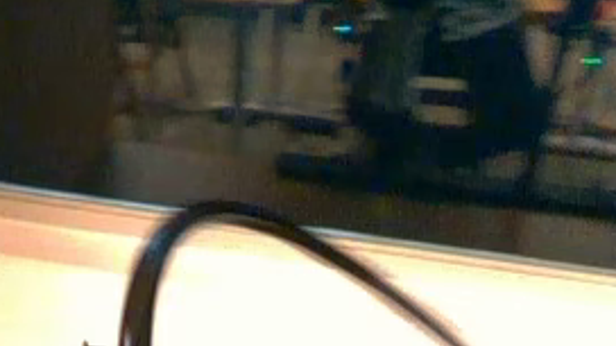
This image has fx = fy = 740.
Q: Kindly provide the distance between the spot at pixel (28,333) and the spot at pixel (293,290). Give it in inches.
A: The Euclidean distance from the spot at pixel (28,333) to the spot at pixel (293,290) measures 9.0 inches.
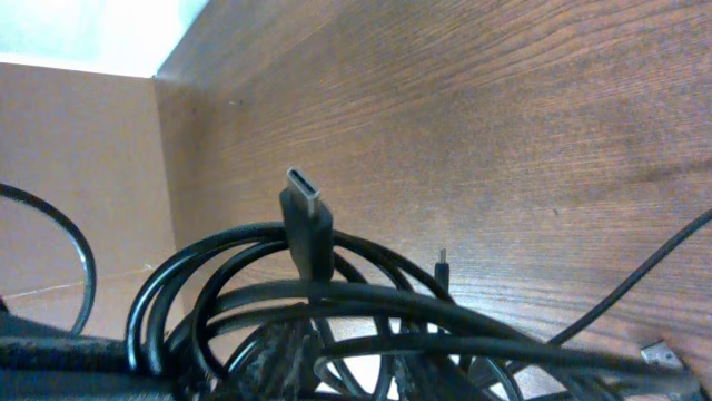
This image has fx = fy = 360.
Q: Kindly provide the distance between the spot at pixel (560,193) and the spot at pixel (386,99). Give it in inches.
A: The Euclidean distance from the spot at pixel (560,193) to the spot at pixel (386,99) measures 5.9 inches.
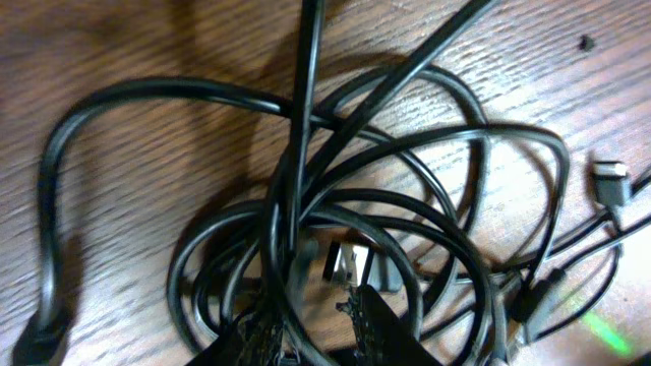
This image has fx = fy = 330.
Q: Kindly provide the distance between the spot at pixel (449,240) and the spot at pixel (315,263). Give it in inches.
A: The Euclidean distance from the spot at pixel (449,240) to the spot at pixel (315,263) measures 1.7 inches.
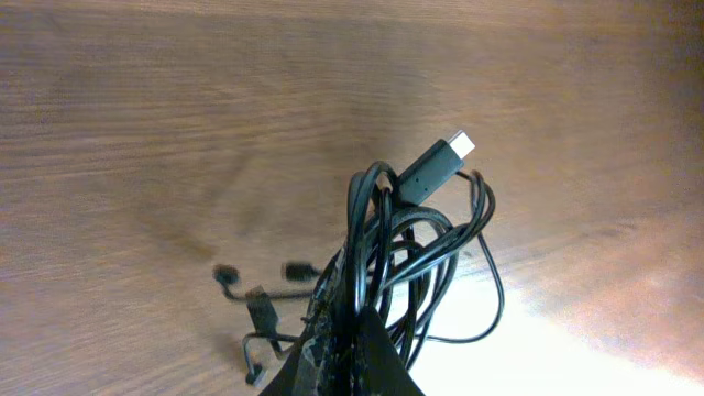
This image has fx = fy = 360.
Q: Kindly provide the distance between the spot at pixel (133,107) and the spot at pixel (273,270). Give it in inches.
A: The Euclidean distance from the spot at pixel (133,107) to the spot at pixel (273,270) measures 5.9 inches.
